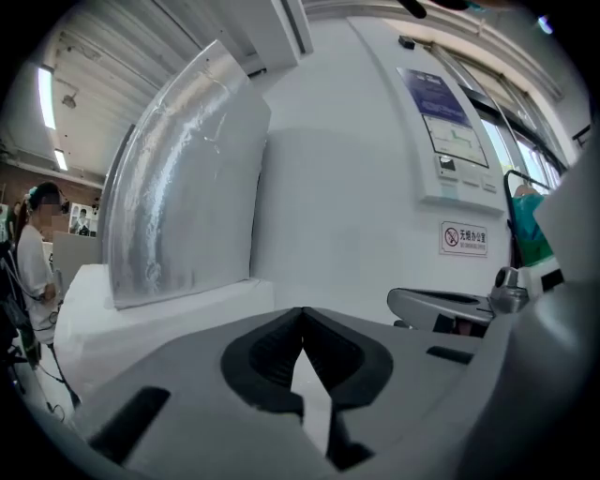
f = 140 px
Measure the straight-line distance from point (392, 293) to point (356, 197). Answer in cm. 38.2 cm
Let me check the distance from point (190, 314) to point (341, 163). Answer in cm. 58.9 cm
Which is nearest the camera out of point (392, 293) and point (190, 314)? point (392, 293)
